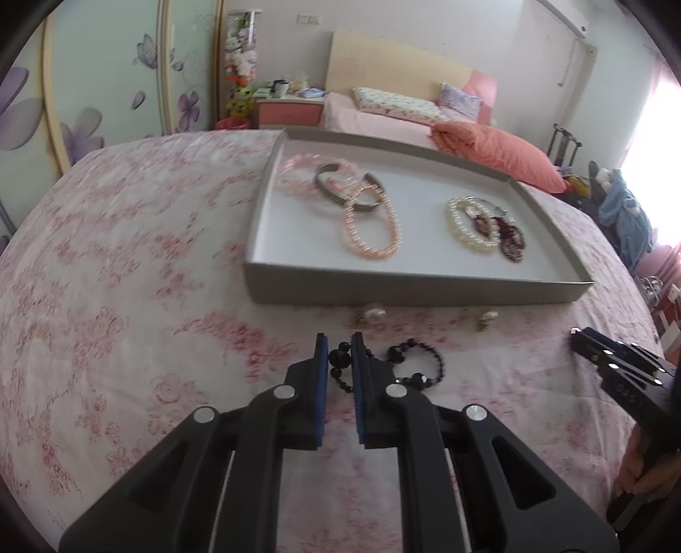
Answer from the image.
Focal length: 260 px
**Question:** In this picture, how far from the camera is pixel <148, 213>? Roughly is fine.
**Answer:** approximately 19 centimetres

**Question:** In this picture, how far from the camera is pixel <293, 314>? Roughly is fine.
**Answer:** approximately 15 centimetres

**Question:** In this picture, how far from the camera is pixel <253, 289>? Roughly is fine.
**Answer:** approximately 14 centimetres

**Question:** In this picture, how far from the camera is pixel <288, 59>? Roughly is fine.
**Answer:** approximately 146 centimetres

